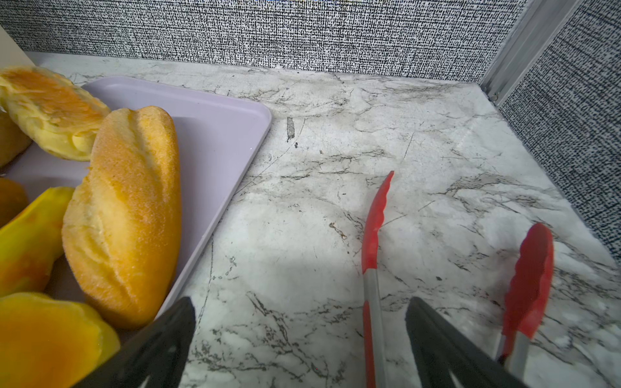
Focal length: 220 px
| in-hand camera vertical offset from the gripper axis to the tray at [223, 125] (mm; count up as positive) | 29 |
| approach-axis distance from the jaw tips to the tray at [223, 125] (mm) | 212 |
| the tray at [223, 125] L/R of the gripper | left |
